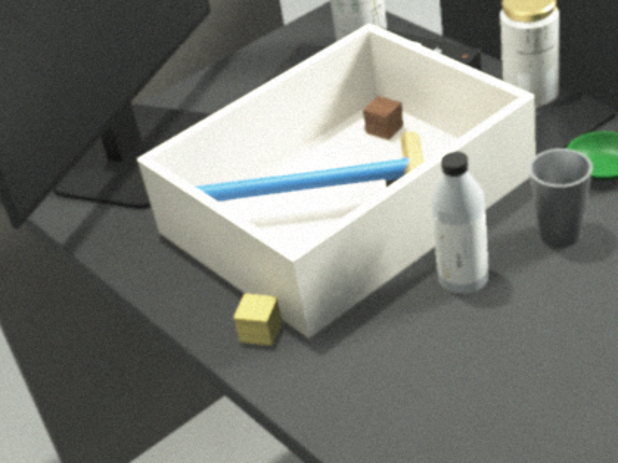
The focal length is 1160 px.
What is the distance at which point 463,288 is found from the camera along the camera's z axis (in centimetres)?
135.4

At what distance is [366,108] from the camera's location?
1606mm

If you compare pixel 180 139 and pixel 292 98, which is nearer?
pixel 180 139

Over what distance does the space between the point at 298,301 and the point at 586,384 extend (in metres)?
0.330

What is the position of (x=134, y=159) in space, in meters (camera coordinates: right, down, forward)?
(-0.245, -0.101, 1.652)

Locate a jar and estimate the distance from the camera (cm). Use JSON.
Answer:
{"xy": [531, 43], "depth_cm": 155.6}

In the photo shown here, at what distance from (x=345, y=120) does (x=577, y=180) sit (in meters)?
0.402

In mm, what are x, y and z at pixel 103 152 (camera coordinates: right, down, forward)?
(-293, -113, 1678)

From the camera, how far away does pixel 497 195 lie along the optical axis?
4.851 ft

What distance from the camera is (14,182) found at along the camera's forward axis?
142.2 cm

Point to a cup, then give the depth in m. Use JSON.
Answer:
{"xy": [561, 201], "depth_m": 1.340}

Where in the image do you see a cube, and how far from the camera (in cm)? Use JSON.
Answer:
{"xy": [258, 319], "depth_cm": 131.9}

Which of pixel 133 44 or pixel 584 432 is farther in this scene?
pixel 133 44

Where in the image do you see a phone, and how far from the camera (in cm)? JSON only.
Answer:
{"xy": [570, 121], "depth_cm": 157.8}

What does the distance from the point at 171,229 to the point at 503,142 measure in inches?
17.09

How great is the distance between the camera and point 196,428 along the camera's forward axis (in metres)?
2.479

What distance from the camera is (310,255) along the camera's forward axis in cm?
128.1

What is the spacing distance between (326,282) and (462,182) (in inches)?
7.54

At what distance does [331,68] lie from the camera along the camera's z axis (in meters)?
1.603

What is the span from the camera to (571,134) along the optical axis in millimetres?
1554

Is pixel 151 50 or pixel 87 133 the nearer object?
pixel 87 133
